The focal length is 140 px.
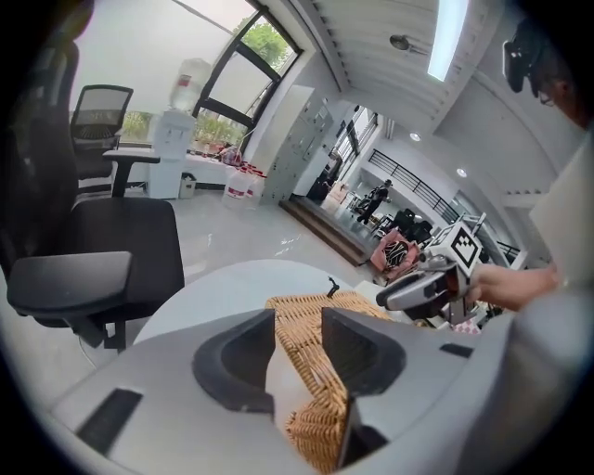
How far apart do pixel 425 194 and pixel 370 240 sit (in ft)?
17.453

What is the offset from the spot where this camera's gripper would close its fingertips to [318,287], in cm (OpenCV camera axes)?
(3.7, 5.5, 18.8)

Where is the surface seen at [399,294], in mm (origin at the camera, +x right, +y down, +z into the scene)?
(160, 89, 184)

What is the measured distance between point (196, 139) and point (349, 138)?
505.2cm

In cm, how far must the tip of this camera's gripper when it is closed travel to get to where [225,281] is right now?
14.5

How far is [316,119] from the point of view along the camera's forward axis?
174.3 centimetres

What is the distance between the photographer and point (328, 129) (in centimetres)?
209.2

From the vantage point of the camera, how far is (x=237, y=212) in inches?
65.60

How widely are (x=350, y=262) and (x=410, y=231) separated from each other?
180.0cm

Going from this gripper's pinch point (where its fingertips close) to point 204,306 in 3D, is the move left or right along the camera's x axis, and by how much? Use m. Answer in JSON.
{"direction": "left", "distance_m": 0.128}

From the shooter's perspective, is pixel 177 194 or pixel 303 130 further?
pixel 303 130

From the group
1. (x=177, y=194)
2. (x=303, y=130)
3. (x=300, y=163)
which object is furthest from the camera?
(x=300, y=163)

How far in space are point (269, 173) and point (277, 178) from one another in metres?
0.221

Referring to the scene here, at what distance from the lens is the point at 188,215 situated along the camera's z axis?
1.152m

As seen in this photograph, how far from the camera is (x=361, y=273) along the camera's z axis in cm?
217.8

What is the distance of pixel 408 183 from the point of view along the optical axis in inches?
220.39

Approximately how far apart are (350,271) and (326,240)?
0.650 m

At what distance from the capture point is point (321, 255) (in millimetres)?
1948

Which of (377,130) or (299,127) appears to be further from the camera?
(377,130)

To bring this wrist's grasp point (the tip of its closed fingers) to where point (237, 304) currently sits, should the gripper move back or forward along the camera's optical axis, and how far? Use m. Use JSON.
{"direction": "forward", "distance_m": 0.067}

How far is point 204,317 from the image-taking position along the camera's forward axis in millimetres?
138

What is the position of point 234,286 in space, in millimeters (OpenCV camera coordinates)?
(-98, 73, 196)

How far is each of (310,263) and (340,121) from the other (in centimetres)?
349.7

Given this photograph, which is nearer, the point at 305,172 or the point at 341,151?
the point at 305,172

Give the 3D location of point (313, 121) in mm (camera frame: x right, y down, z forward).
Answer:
(222, -1780, 1732)

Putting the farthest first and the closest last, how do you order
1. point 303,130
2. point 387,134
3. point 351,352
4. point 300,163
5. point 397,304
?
point 387,134
point 300,163
point 303,130
point 397,304
point 351,352

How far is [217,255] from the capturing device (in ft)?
3.397
